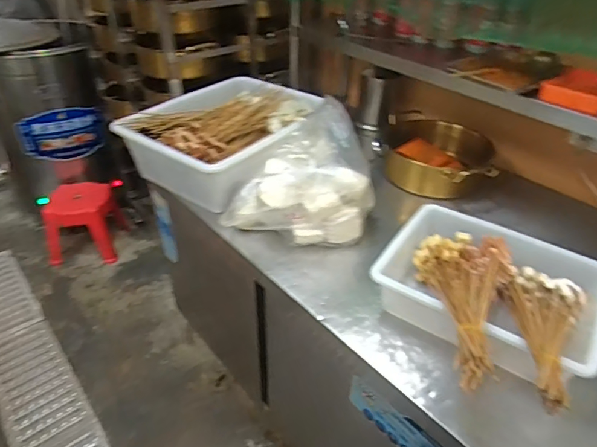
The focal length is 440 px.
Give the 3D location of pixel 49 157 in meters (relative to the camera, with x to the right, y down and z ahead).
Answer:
(-1.251, -0.329, 2.188)

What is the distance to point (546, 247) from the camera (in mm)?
830

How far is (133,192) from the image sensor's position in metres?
2.31

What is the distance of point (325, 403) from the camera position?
1014 millimetres

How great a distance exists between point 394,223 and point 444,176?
8.35 inches

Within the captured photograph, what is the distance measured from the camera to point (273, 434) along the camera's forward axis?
4.637 feet

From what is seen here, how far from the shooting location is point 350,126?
3.242 ft

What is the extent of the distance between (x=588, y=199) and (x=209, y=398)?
1.35 m

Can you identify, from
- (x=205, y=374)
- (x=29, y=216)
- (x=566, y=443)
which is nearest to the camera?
(x=566, y=443)

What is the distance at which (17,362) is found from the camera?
5.385ft

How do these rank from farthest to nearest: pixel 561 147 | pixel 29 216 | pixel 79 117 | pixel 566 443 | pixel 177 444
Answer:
pixel 29 216
pixel 79 117
pixel 177 444
pixel 561 147
pixel 566 443

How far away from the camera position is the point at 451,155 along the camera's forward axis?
1286 mm

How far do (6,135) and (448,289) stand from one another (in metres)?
2.45

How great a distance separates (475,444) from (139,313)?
1.56 meters

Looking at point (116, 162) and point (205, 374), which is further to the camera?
point (116, 162)

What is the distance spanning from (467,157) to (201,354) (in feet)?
3.88

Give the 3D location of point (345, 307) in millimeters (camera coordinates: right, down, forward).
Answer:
(91, 161, 840)

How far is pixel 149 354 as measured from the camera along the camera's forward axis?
5.487ft

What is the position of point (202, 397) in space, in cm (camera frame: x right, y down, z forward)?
(-33.9, 61.2, 153.1)

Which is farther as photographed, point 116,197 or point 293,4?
point 116,197

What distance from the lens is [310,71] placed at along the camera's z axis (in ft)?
5.90

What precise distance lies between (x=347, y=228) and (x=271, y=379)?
19.56 inches

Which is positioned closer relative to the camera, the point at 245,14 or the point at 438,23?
the point at 438,23
